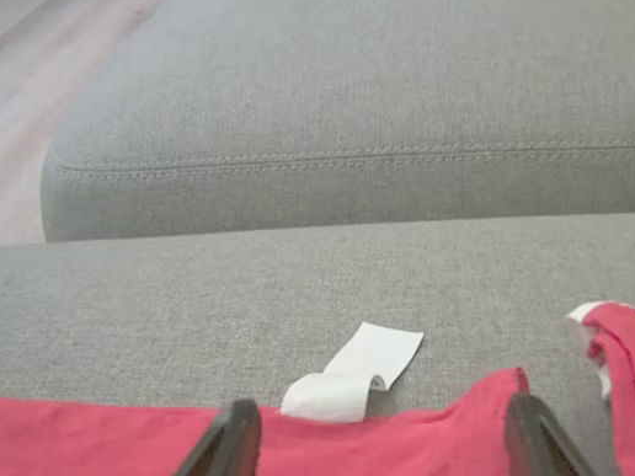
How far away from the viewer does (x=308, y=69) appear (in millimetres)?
476

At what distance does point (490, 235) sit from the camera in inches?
11.00

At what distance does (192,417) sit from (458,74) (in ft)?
1.084

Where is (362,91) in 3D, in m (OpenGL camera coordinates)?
(0.032, 0.099, -0.446)

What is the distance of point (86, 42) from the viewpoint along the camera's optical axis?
5.853 feet

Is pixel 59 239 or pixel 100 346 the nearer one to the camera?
pixel 100 346

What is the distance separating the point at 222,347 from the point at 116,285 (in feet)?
0.261

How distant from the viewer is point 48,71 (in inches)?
65.44

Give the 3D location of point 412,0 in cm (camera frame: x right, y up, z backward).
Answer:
(7.8, 18.7, -52.9)

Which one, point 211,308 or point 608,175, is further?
point 608,175

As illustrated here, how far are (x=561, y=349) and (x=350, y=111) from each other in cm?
27.4

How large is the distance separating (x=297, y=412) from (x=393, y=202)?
25.1 cm

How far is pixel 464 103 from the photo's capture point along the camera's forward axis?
16.49 inches

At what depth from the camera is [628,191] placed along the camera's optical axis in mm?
383

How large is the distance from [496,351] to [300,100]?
0.961 feet

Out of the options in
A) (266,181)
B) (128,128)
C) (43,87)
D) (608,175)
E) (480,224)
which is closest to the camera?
(480,224)

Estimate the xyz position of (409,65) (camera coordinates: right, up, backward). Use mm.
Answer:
(65, 119, -455)

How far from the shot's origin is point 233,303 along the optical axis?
0.252m

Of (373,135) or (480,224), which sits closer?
(480,224)

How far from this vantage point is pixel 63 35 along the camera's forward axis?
74.09 inches

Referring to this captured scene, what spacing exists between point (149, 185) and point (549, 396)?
0.346 meters

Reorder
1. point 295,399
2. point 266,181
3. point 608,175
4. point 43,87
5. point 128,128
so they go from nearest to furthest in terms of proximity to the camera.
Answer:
point 295,399 < point 608,175 < point 266,181 < point 128,128 < point 43,87

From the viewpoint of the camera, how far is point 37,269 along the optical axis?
31.1 cm
